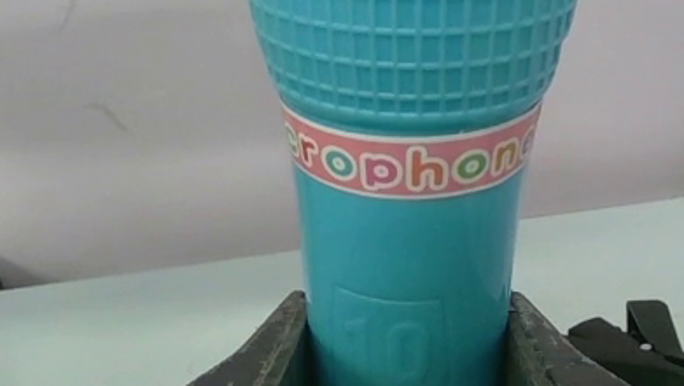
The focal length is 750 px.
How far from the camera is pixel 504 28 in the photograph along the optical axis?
78mm

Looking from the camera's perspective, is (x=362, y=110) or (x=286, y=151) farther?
(x=286, y=151)

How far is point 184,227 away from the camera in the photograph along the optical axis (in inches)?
27.80

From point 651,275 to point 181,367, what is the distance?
0.391 metres

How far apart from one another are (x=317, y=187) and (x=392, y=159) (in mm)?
13

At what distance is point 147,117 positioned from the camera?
647mm

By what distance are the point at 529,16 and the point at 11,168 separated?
638 mm

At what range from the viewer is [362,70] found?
8.1 centimetres

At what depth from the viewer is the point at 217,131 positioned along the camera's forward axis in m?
0.665

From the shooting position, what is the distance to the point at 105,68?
620 mm

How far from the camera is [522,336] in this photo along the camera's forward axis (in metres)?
0.113

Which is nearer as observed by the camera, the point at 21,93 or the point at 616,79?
the point at 21,93

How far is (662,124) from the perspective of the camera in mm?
760

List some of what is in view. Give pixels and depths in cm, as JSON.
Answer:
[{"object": "blue microphone", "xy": [413, 149], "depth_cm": 8.6}]

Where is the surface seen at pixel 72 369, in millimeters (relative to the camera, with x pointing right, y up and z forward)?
(-190, -126, 549)

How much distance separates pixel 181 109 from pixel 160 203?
3.68 inches

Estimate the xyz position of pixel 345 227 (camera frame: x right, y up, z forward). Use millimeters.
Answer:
(1, -5, 96)

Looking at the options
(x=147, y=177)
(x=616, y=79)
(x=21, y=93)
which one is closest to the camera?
(x=21, y=93)
